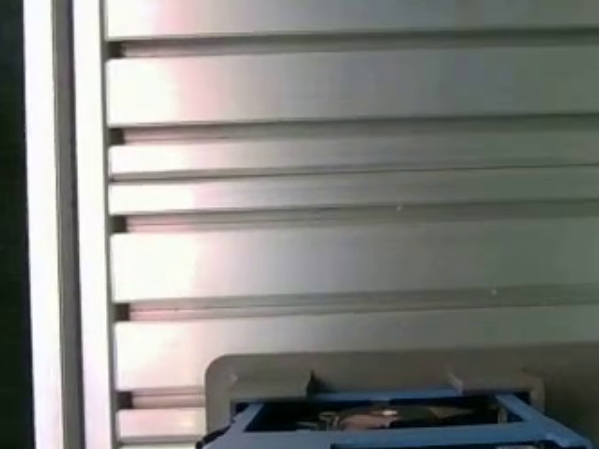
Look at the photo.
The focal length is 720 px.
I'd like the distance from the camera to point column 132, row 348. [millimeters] 328
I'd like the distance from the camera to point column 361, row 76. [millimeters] 329
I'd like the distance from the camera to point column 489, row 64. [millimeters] 325
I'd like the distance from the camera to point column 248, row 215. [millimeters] 330
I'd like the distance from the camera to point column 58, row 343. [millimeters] 329
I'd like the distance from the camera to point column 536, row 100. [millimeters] 322
